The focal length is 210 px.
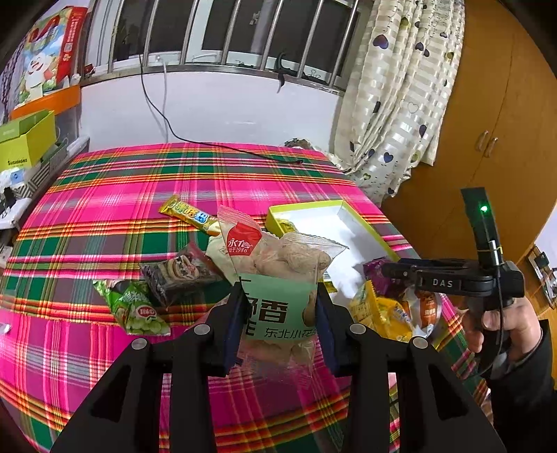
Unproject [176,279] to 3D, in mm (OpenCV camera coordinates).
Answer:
(-103, 47, 199)

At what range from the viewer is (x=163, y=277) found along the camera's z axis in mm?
188

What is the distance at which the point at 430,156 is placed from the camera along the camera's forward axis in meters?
0.782

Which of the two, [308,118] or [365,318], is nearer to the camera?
[365,318]

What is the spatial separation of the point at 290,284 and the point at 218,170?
37.9cm

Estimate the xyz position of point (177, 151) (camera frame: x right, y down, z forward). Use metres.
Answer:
(-0.245, -0.204, 0.459)

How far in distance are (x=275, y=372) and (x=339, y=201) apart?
0.308 metres

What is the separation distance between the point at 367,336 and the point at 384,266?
0.193m

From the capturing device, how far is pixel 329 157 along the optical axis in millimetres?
834

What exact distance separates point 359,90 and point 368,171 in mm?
387

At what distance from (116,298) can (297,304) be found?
174mm

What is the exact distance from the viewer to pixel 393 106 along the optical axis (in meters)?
0.648

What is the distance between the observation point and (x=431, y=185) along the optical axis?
0.816 metres

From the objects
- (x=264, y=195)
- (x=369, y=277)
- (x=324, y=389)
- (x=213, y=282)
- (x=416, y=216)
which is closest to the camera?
(x=324, y=389)

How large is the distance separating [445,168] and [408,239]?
422 mm

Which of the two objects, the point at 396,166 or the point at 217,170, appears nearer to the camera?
the point at 217,170

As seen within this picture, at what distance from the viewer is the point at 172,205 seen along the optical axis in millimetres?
278

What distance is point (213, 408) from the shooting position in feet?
0.440

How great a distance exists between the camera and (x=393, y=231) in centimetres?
39.9

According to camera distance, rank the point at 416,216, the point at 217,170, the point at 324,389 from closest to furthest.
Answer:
the point at 324,389, the point at 217,170, the point at 416,216

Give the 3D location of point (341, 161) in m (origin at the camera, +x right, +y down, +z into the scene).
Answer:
(0.272, -0.306, 0.835)

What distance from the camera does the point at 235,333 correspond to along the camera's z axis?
8.3 cm
